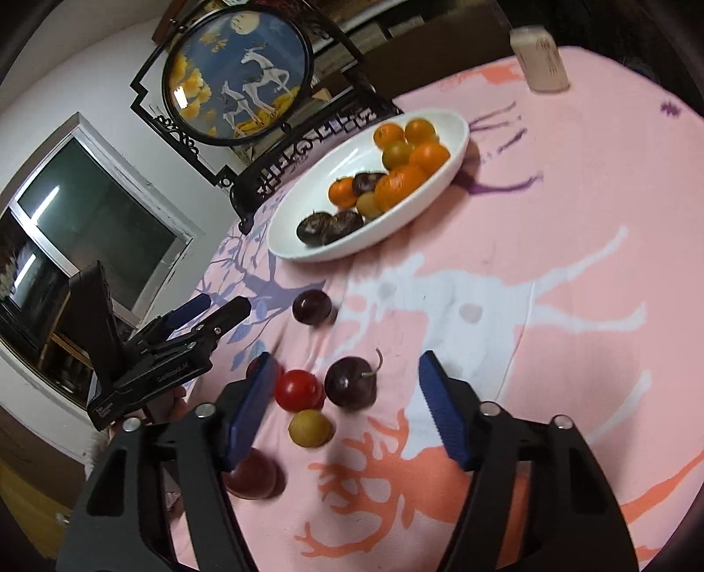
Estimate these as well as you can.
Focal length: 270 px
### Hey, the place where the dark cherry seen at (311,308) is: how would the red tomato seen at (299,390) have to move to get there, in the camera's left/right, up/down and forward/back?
4 mm to the right / 48 mm up / 38 mm forward.

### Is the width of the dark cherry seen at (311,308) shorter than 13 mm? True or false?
False.

